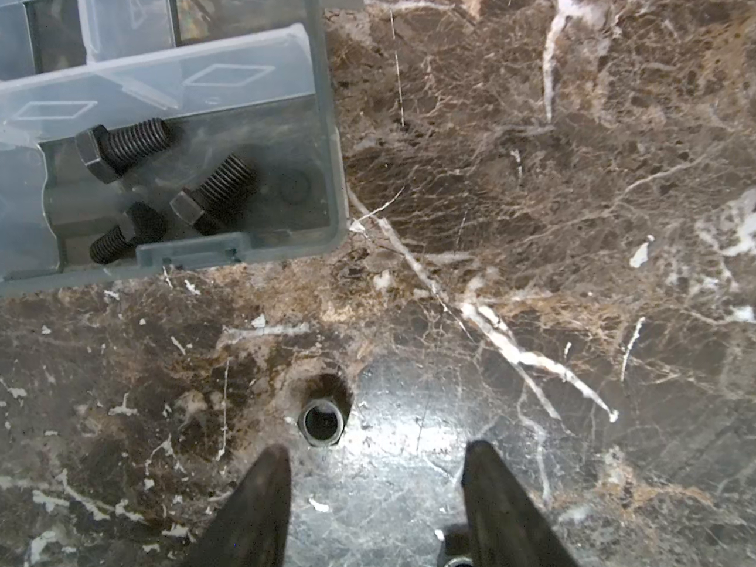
If you stood beside the camera facing the same way as the lens, which side is the stored black bolt located at x=111, y=150 on, right or left?
Answer: left
Turning the image 90 degrees counterclockwise, in which half would the black screw located at x=208, y=207 land, top or bottom?
Answer: bottom
